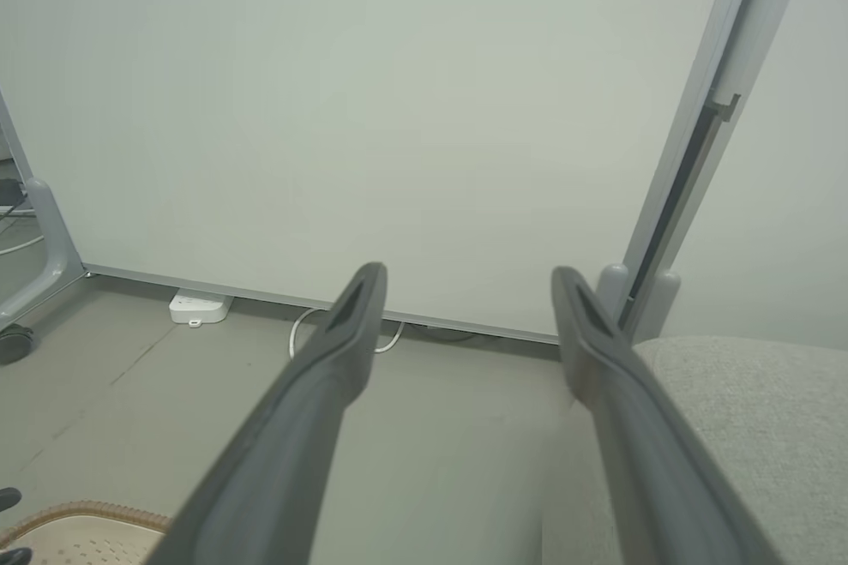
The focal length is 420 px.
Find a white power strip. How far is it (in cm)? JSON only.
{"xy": [200, 306], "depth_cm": 76.0}
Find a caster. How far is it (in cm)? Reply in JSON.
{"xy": [9, 344], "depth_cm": 62.9}
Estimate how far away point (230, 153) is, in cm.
60.3
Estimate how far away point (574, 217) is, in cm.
60.5
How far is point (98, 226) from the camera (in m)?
0.70
